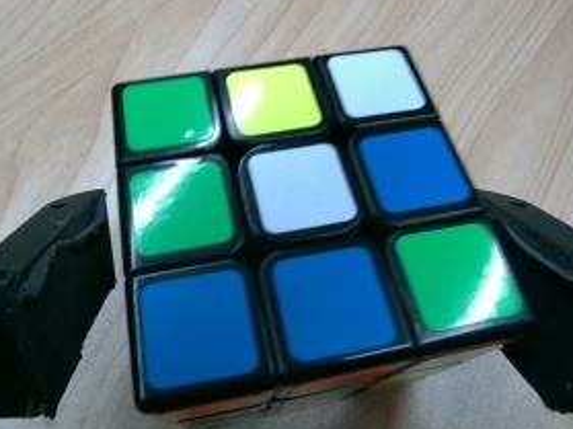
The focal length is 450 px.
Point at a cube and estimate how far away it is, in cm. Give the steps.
Pixel: (300, 216)
Edge pixels: (125, 259), (483, 210)
Span in pixels = sqrt((483 - 125)**2 + (259 - 210)**2) = 361 px
Physical span ~ 5.8 cm
Distance = focal length * physical span / span in pixels = 450 * 5.8 / 361 = 7.2 cm
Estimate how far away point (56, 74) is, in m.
0.15
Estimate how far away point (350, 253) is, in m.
0.07
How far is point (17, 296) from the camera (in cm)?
6.5
